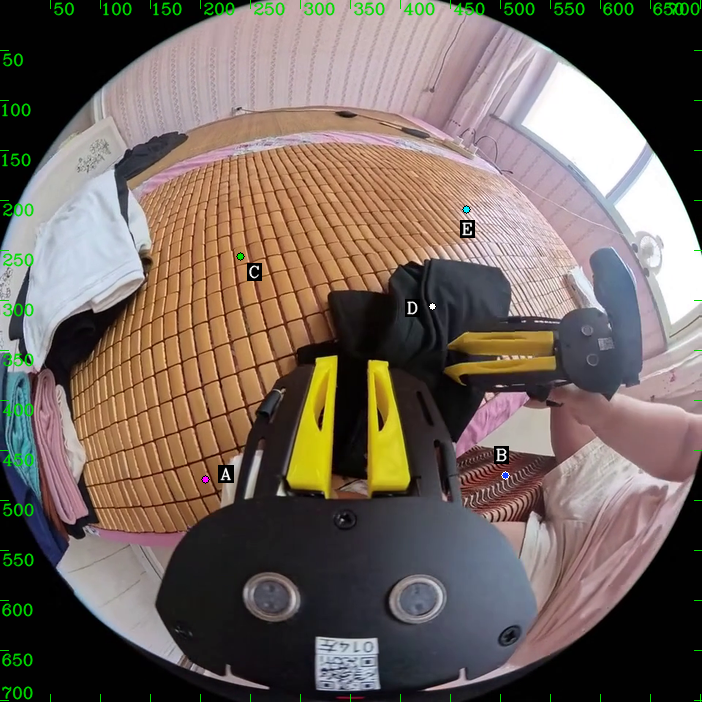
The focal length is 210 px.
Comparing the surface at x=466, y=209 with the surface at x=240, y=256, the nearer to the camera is the surface at x=240, y=256.
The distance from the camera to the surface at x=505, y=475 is 35.8cm.
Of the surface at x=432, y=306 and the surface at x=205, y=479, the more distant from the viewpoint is the surface at x=432, y=306.
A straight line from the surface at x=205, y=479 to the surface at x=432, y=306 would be 37.2cm long.
